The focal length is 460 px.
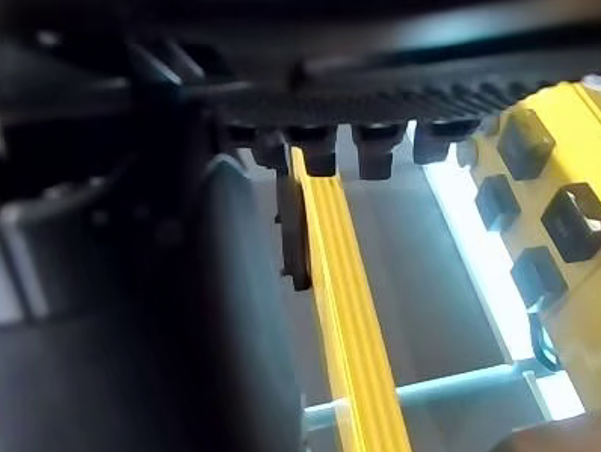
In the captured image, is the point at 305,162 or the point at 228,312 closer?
the point at 228,312

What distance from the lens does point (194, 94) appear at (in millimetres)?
63

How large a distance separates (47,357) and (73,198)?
0.02m

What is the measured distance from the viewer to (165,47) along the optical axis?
5.7 centimetres

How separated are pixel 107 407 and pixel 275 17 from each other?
0.157 feet

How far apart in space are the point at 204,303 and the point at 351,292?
19.56 inches

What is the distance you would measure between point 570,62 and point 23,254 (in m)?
0.07

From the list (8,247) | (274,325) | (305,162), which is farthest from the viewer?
(305,162)

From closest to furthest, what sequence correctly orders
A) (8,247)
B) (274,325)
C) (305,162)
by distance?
(8,247), (274,325), (305,162)

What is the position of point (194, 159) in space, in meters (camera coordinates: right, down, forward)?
(-0.014, -0.009, 0.059)

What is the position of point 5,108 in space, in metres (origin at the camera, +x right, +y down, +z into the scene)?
(-0.039, -0.015, 0.060)

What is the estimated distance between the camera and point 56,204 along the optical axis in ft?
0.15

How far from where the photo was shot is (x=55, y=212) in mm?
44

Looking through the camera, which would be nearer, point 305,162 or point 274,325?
point 274,325

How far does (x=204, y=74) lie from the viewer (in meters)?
0.06

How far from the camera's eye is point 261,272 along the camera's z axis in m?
0.07

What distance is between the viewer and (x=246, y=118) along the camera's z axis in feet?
0.25

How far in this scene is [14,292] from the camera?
0.150 ft

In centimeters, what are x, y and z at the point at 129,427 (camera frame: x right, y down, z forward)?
(-1.9, 2.3, 5.3)

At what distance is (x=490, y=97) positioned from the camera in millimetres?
69

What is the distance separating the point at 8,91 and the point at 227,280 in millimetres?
37

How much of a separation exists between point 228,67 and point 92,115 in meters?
0.02

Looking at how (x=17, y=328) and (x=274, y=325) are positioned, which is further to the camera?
(x=274, y=325)
